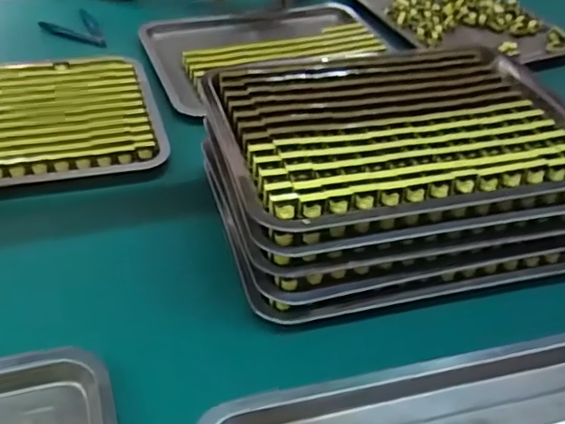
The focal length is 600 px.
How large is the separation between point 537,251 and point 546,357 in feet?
0.478

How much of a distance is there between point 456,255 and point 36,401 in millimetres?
413

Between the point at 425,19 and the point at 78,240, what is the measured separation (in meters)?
0.759

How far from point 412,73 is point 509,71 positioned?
13.6cm

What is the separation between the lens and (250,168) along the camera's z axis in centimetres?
56.6

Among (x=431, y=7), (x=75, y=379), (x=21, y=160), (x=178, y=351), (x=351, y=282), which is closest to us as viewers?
(x=75, y=379)

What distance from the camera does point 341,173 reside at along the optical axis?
55.8 cm

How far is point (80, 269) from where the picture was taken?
2.485 feet

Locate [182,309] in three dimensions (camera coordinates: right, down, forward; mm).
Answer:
(-132, 129, 786)

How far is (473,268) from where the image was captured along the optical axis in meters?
0.626

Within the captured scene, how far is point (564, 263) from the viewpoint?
64.5cm

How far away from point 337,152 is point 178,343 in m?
0.360

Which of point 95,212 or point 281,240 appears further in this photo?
point 95,212

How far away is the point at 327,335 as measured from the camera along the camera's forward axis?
29.70 inches

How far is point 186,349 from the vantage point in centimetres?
78.4

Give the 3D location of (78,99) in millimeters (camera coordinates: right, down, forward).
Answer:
(-281, -154, 824)

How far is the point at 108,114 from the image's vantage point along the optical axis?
31.51 inches

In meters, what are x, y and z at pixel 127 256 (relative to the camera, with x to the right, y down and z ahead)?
(-0.202, 0.059, 0.776)

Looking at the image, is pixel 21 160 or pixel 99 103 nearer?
pixel 21 160

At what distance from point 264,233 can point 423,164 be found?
0.557 feet

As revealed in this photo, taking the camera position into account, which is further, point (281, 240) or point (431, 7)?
point (431, 7)

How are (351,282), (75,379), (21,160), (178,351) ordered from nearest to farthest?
(75,379) → (351,282) → (21,160) → (178,351)

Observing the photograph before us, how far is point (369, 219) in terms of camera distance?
545mm
